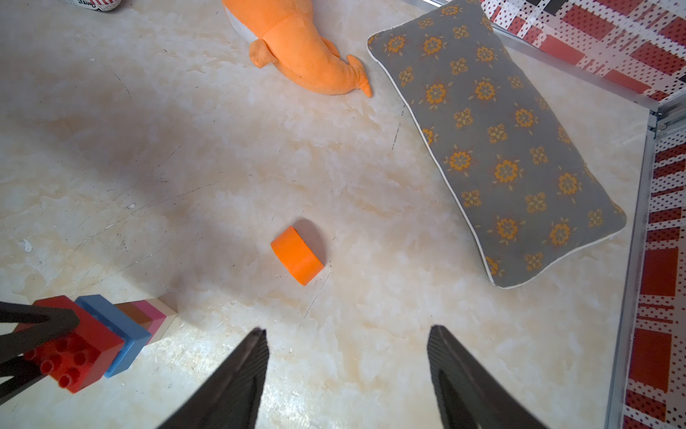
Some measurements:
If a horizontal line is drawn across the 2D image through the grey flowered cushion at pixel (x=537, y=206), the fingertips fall below it.
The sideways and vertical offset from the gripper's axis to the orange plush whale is 9.0 cm left and 14.7 cm up.
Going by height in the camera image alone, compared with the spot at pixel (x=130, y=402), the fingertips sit higher.
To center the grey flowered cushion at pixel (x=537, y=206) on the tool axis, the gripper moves 21.5 cm right and 3.0 cm down.
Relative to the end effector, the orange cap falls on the left.
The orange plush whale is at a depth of 29.6 cm.
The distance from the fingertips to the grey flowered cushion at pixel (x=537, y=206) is 28.5 cm.
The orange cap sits 26.4 cm from the camera.
